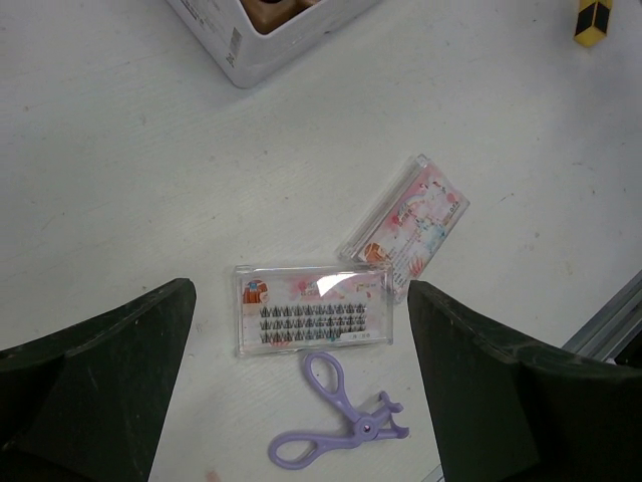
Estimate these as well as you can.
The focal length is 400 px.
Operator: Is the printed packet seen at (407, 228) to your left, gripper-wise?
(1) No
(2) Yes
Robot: (1) No
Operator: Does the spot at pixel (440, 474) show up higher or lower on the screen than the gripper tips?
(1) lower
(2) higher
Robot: (1) lower
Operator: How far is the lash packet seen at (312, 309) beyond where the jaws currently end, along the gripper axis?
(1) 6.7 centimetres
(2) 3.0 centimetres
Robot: (1) 6.7 centimetres
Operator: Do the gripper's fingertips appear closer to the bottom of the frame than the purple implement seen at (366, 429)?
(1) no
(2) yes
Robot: (1) no
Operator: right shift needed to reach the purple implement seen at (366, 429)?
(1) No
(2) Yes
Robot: (2) Yes
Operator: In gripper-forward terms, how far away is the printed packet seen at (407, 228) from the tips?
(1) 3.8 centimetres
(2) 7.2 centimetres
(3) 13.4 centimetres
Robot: (3) 13.4 centimetres
